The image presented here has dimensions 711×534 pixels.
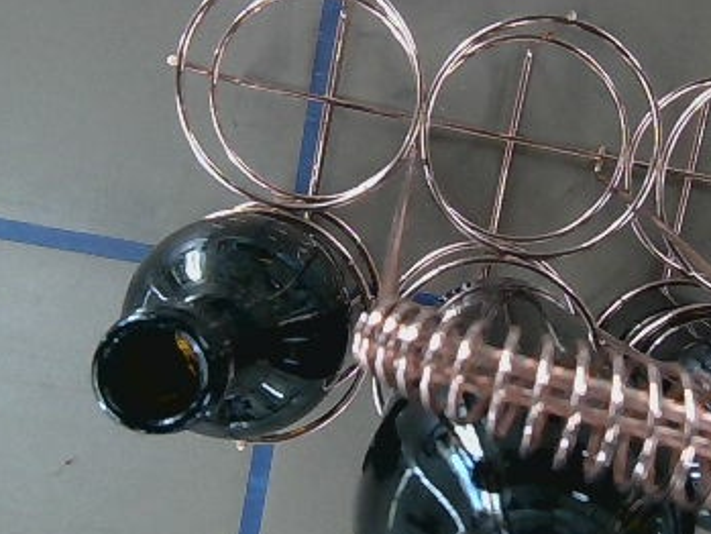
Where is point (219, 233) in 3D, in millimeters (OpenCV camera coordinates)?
(-41, -10, 296)

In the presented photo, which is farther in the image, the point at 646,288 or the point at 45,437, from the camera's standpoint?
the point at 45,437

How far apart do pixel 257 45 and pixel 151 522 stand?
240 millimetres

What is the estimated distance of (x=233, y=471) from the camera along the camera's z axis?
0.478 metres

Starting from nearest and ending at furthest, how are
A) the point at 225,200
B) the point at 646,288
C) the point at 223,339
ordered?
the point at 223,339 < the point at 646,288 < the point at 225,200

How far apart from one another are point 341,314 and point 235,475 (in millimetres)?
207

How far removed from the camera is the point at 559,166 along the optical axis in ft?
1.446

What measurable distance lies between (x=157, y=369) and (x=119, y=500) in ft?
0.989

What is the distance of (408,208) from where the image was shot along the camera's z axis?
0.449 metres

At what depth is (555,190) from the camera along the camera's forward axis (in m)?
0.443

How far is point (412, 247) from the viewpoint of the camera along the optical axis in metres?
0.451

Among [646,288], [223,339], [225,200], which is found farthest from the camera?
[225,200]

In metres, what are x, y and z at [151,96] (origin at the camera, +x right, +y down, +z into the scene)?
(-0.093, -0.079, 0.455)

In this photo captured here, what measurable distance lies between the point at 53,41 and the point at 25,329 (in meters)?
0.136

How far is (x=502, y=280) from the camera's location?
30.3 cm

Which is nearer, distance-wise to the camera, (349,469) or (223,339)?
(223,339)

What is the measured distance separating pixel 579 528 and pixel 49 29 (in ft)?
1.245

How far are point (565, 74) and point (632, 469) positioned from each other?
0.329 metres

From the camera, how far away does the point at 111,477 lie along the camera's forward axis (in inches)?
19.04

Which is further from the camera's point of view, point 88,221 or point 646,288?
point 88,221

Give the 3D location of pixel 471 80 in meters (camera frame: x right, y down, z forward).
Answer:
(0.054, -0.087, 0.439)

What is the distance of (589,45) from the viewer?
432mm

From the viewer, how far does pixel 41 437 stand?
48.3 cm
